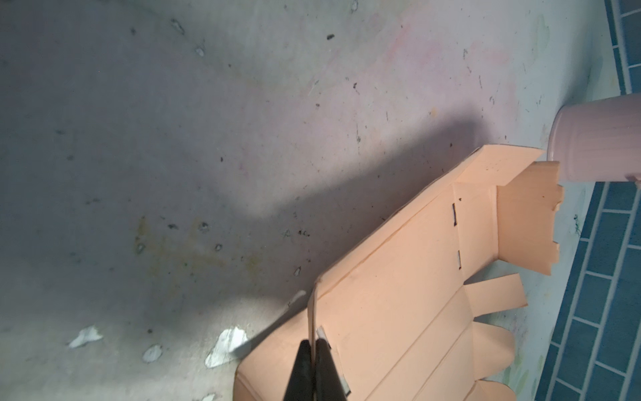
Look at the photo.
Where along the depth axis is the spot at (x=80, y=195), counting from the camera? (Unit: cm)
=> 7.8 cm.
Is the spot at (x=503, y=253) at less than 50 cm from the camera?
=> Yes.
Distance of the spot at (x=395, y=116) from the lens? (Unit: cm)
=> 14.6 cm.
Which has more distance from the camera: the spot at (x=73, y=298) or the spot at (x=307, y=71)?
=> The spot at (x=307, y=71).
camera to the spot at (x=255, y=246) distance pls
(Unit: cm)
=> 11.1 cm.
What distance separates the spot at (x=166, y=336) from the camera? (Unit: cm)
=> 9.7 cm.
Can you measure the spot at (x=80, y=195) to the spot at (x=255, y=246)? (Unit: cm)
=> 6.5 cm.
